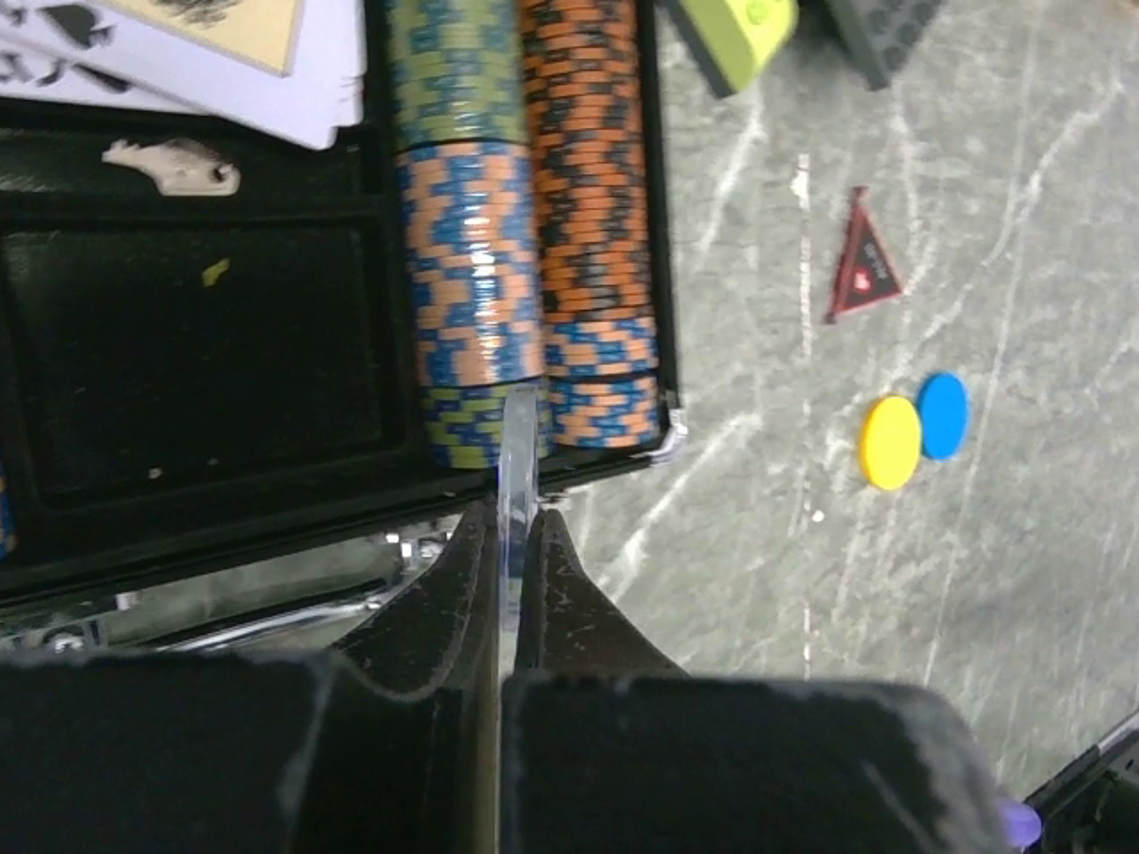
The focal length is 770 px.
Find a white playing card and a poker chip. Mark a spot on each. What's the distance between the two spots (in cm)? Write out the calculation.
White playing card: at (9, 72), depth ≈ 16.7 cm
Poker chip: at (454, 40), depth ≈ 20.6 cm
Gap in the image plane ≈ 9.7 cm
Depth gap = 20.6 − 16.7 = 3.9 cm
Straight-line distance = √(gap in the image plane² + depth gap²) = √(9.7² + 3.9²) = 10.5 cm
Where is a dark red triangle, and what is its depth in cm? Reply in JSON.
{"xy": [869, 283], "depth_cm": 38.7}
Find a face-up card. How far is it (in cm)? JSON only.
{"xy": [250, 61], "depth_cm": 19.3}
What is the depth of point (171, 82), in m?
0.184
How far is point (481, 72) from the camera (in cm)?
20.9
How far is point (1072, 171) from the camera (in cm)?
51.4
